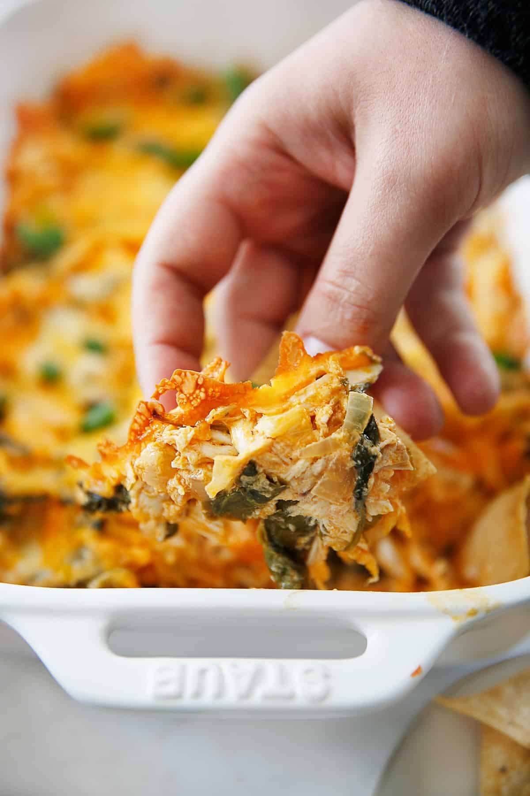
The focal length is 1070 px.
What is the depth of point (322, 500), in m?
0.283
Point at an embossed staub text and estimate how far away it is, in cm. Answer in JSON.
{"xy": [239, 681], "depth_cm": 28.3}
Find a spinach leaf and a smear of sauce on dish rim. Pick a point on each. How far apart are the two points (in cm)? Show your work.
Spinach leaf: at (365, 458), depth ≈ 28.0 cm
Smear of sauce on dish rim: at (463, 604), depth ≈ 29.5 cm
Difference in the image plane ≈ 5.0 cm
Depth difference = 29.5 - 28.0 = 1.5 cm
Distance = √(difference in the image plane² + depth difference²) = √(5.0² + 1.5²) = 5.2 cm
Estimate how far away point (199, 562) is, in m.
0.372
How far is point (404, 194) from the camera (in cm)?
30.6
